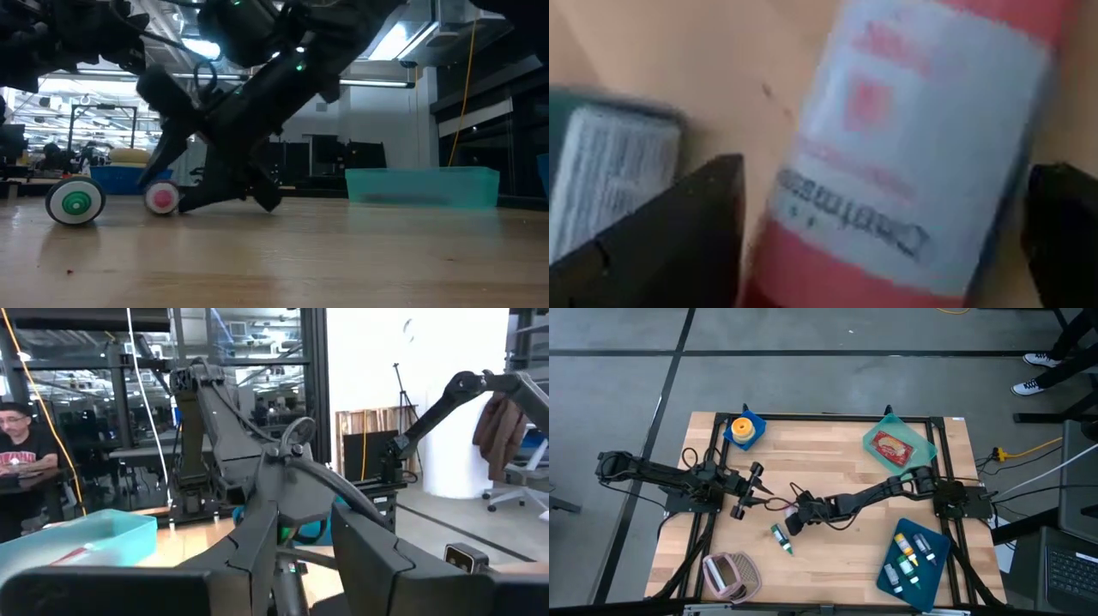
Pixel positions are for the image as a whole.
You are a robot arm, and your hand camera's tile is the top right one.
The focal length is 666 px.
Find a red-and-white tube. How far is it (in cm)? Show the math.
Location: (906, 198)
Opposite edges: (799, 127), (1007, 204)
Span in pixels = √((1007 - 799)² + (204 - 127)²) = 222 px
True span ≈ 3.2 cm
Distance = focal length · true span / span in pixels = 666 · 3.2 / 222 = 9.6 cm
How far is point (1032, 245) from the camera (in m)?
0.101
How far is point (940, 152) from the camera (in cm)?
9.0
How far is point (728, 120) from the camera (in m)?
0.151
